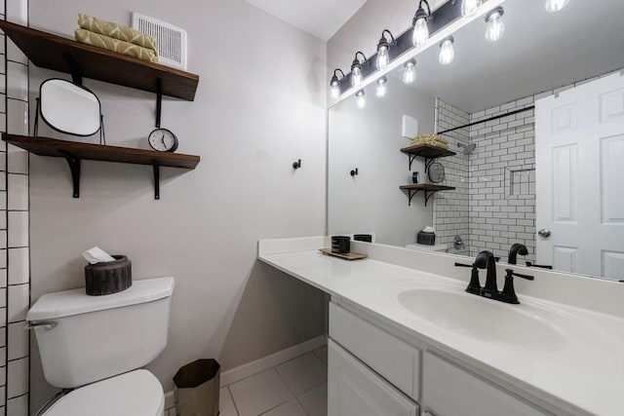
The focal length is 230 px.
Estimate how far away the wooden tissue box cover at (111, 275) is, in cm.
98.0
